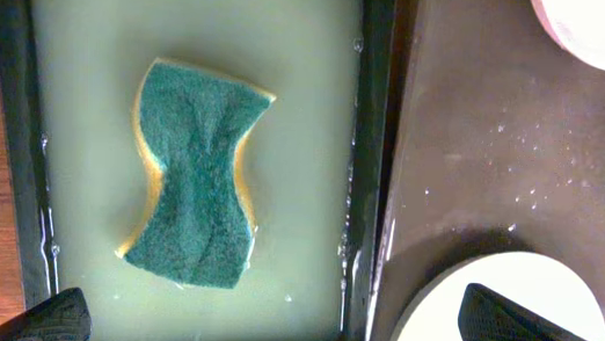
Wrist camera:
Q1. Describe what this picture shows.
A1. A gripper's view from above shows a green and yellow sponge lying in a pale, black-rimmed tray, beside a wet brown surface with white rounded items on it.

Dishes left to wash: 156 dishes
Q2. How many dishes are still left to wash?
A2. 156 dishes

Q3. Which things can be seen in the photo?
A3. A green and yellow sponge, a pale tray with a black rim, a wet brown surface, two white rounded items and two dark gripper fingertips are in view.

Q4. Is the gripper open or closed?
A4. The gripper is open, with its two fingertips far apart.

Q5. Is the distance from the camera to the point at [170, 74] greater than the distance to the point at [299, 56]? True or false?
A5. false

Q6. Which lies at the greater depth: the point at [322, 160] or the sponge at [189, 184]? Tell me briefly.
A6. The point at [322, 160] is farther.

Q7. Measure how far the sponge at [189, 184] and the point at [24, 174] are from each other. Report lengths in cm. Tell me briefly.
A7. Close to 8.2 centimetres.

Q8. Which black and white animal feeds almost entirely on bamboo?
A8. The giant panda

